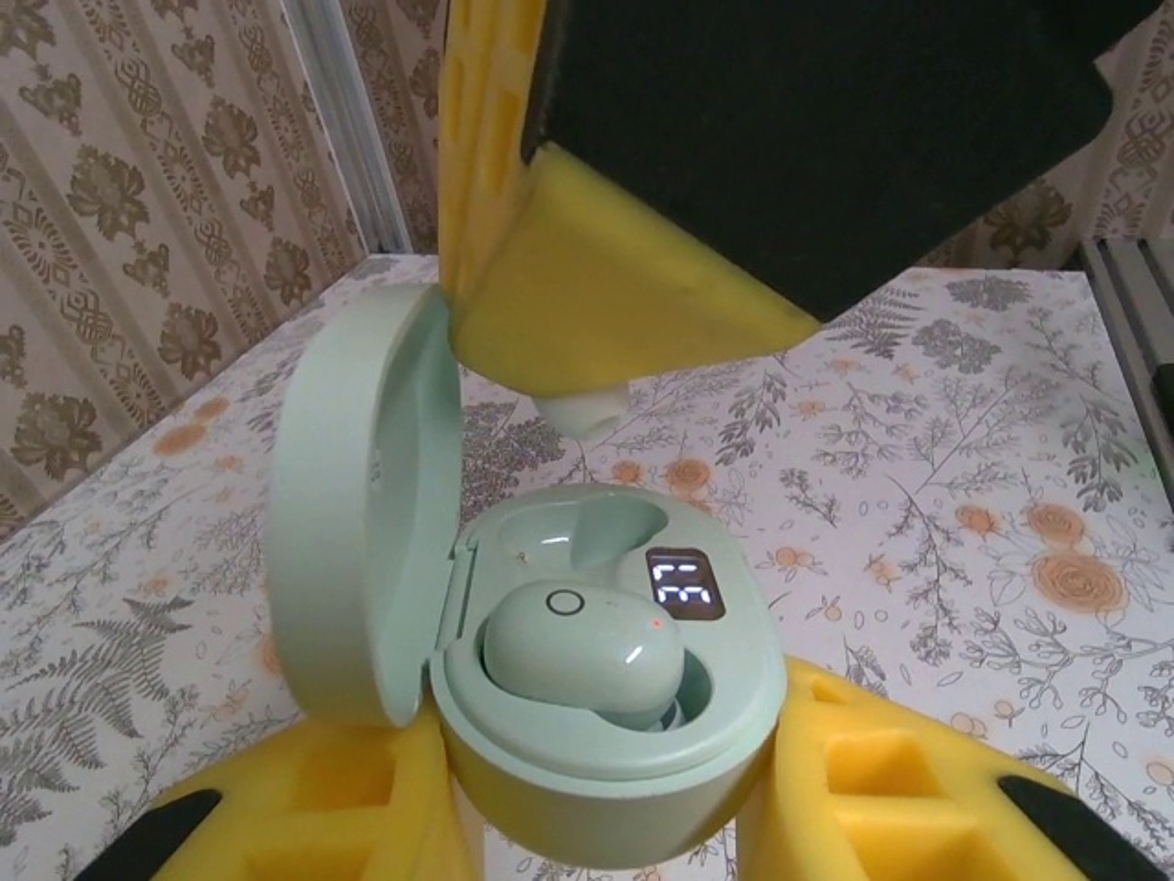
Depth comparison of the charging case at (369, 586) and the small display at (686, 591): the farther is the small display.
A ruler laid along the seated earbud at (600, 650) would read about 2 centimeters.
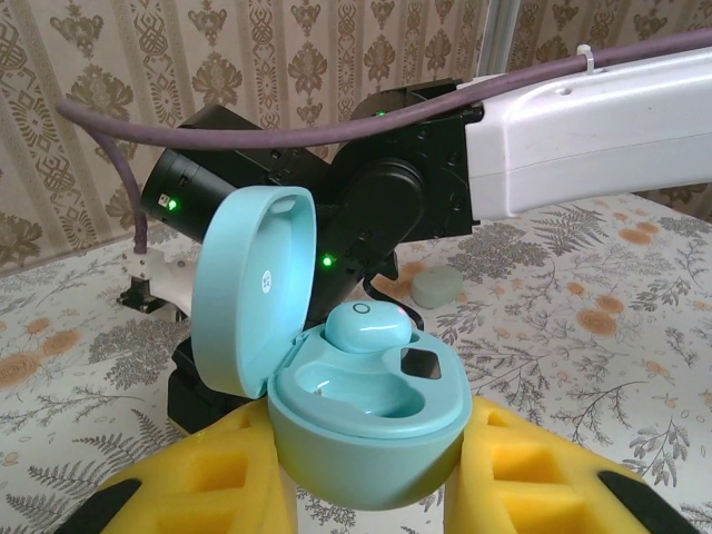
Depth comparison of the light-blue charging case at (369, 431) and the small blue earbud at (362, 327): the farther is the small blue earbud.
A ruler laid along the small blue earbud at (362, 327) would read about 2 centimeters.
